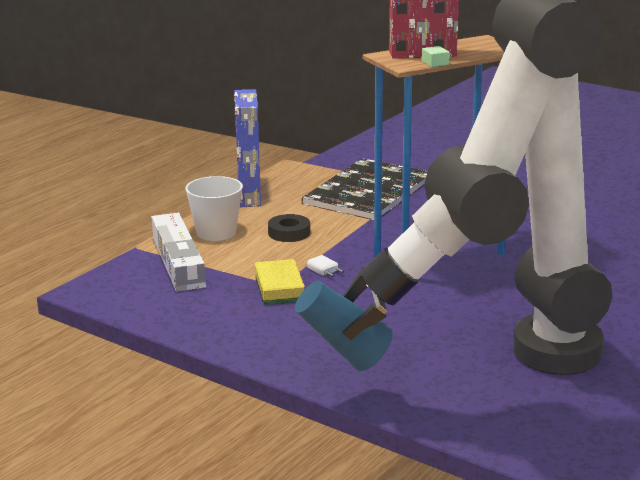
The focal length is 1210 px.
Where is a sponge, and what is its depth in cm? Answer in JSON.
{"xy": [278, 281], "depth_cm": 173.8}
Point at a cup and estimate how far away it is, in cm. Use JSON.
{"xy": [215, 206], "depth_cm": 188.9}
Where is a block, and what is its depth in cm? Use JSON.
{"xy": [435, 56], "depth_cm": 166.7}
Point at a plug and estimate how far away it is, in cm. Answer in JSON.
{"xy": [323, 266], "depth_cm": 180.4}
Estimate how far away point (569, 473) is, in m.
1.354
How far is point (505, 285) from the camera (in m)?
1.773
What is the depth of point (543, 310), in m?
1.523
